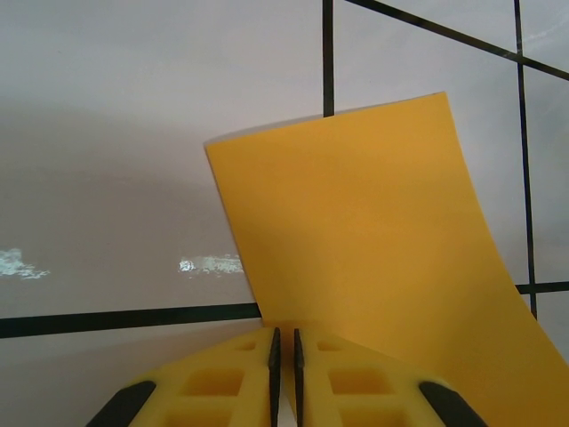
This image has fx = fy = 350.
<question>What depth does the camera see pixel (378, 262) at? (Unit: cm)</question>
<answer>I'd estimate 11.1 centimeters.</answer>
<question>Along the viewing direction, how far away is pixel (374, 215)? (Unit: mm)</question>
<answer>It's roughly 112 millimeters from the lens.</answer>
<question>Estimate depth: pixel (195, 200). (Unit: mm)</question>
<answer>Maybe 90 millimeters.</answer>
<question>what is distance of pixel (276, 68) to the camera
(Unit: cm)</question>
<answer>Roughly 10.3 centimeters from the viewpoint.</answer>
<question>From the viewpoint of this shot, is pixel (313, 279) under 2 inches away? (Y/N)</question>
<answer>N.</answer>
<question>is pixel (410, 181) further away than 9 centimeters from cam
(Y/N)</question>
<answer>Y.</answer>
